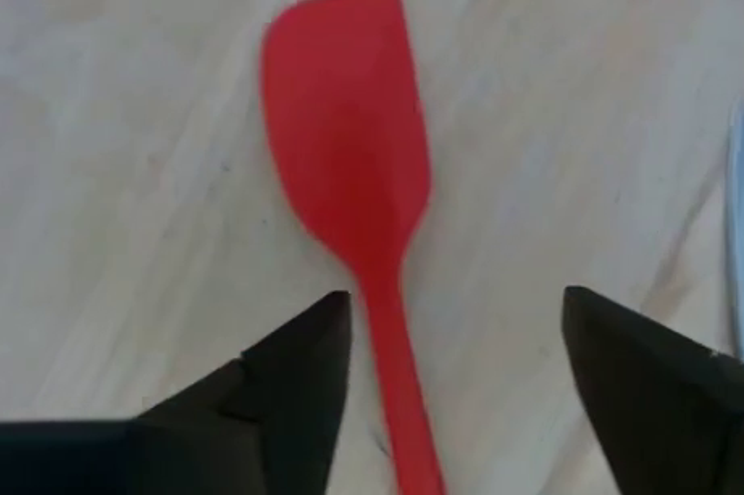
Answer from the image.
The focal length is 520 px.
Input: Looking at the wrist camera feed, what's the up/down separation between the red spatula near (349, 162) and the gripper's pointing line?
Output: Up by 0.9 inches
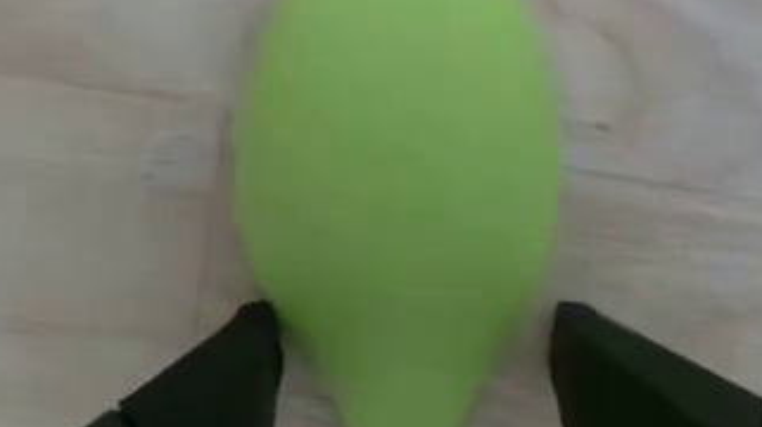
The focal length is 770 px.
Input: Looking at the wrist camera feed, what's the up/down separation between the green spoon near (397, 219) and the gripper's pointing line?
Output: Up by 0.9 inches
